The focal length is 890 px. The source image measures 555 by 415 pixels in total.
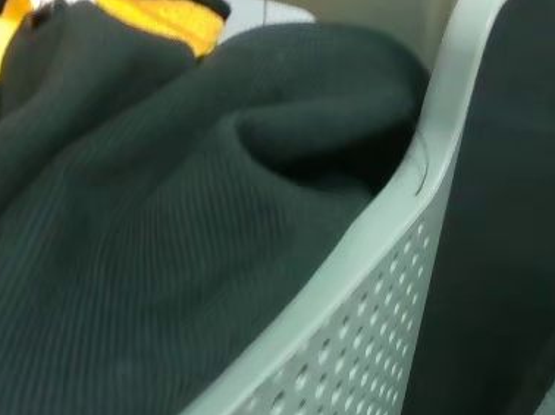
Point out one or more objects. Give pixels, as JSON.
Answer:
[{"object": "box wall", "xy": [369, 343]}]

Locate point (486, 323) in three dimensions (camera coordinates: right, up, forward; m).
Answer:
(0.098, -0.055, 0.423)

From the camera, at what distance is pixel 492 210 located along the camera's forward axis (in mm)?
514

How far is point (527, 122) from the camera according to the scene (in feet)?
1.998

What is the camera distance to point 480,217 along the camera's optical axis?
0.507 meters

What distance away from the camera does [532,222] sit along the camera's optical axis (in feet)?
1.671

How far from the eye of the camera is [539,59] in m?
0.709

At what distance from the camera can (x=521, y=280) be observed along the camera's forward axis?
0.455m

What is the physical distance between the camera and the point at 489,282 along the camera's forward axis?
0.453 m

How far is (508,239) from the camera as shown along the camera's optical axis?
1.614 ft
